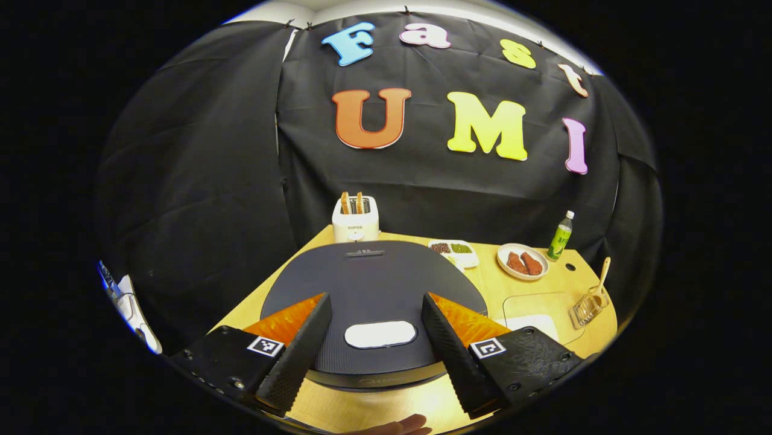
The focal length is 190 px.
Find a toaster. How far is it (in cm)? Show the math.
Position in the image: (355, 219)
Edge pixels: (331, 221), (378, 217)
Size in the image = √((378 − 331)² + (221 − 217)²) = 47 px
Physical size ≈ 11.4 cm
Depth = focal length × physical size ÷ size in the image = 190 × 11.4 ÷ 47 = 46.1 cm
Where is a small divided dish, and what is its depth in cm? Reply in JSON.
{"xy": [455, 249], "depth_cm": 58.2}
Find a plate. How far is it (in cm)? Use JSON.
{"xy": [522, 261], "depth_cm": 49.8}
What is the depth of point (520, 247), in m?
0.557
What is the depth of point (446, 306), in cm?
12.4
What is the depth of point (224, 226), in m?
0.564
